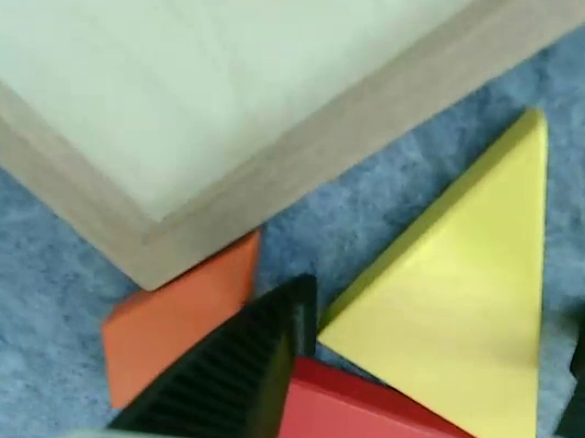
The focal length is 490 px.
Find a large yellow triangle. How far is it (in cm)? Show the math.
Pixel: (439, 319)
Opposite edges: (359, 278), (540, 285)
Span in the image = sqrt((540 - 359)^2 + (285 - 278)^2) = 181 px
True span ≈ 3.7 cm
Distance = focal length * true span / span in the image = 490 * 3.7 / 181 = 10.0 cm
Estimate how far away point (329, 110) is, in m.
0.085
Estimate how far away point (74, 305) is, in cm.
12.4
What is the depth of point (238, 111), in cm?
9.0
